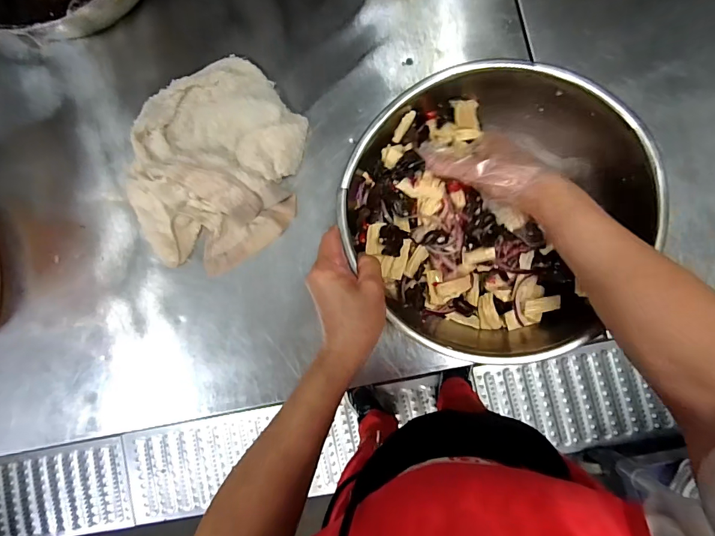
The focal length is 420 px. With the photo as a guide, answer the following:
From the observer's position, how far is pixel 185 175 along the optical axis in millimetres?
463

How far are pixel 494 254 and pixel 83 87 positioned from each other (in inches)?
21.12

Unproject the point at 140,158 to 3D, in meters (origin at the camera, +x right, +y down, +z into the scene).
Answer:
(-0.257, -0.129, 0.482)

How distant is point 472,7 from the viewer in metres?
0.485

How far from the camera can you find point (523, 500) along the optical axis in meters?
0.238

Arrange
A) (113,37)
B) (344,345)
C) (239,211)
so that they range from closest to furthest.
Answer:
1. (344,345)
2. (239,211)
3. (113,37)

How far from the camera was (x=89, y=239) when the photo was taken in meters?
0.511

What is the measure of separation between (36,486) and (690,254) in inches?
65.00

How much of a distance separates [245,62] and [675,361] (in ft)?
1.674

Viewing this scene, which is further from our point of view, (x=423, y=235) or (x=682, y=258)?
(x=682, y=258)

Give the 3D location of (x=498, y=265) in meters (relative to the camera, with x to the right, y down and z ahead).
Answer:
(0.146, -0.003, 0.438)

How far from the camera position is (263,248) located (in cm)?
49.5

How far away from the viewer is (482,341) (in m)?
0.448

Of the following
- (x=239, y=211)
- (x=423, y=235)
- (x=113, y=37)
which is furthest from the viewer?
(x=113, y=37)

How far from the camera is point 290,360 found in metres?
0.493

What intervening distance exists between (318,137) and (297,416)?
0.327 m

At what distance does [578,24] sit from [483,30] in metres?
0.116

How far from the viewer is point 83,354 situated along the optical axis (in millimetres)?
490

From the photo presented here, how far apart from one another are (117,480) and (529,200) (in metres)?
1.408

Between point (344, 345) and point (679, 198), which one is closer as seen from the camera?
point (344, 345)

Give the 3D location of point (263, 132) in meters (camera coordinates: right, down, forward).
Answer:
(-0.107, -0.153, 0.465)

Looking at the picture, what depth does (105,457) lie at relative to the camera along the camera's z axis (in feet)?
4.035
